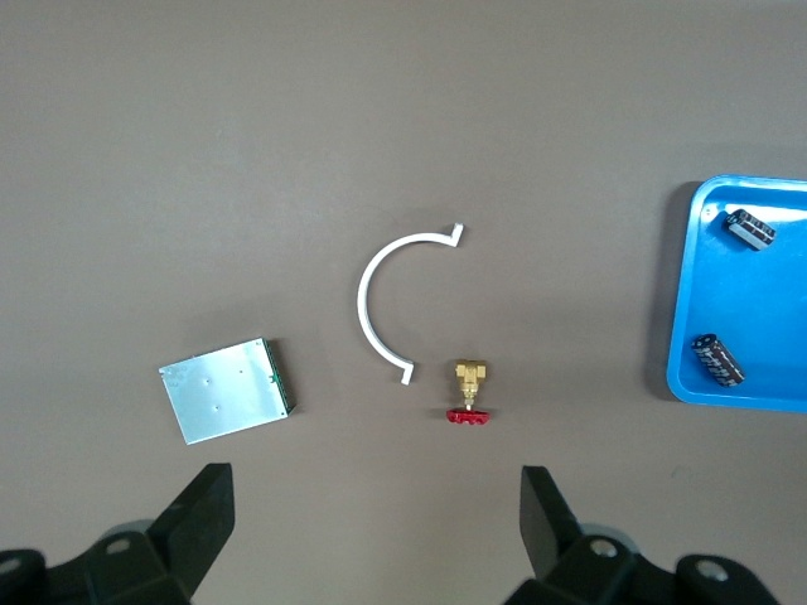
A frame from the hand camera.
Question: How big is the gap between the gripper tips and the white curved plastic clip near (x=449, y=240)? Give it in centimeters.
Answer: 42.1 centimeters

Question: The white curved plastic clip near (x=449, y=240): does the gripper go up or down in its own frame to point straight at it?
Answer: up

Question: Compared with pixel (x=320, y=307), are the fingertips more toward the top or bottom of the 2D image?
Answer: bottom

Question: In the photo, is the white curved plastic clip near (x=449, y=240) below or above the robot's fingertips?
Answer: above

